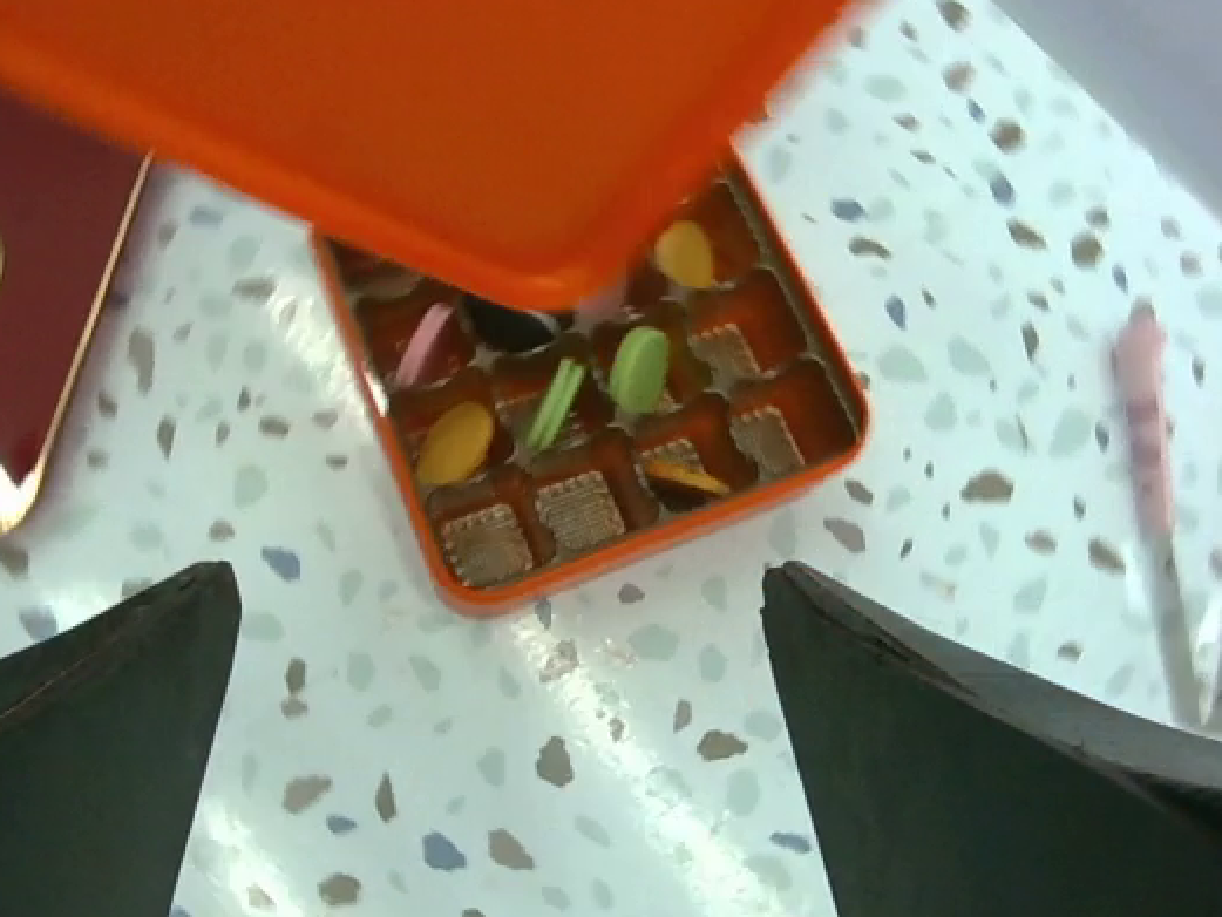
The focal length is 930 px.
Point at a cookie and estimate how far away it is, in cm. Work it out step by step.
Pixel: (639, 369)
Edge pixels: (631, 416), (646, 326)
Apparent size = √((646 - 631)² + (416 - 326)²) = 91 px
Real size ≈ 3.9 cm
Depth = focal length × real size / apparent size = 930 × 3.9 / 91 = 39.9 cm
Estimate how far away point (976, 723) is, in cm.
8.3
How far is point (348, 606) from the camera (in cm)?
38.8
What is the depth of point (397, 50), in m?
0.20
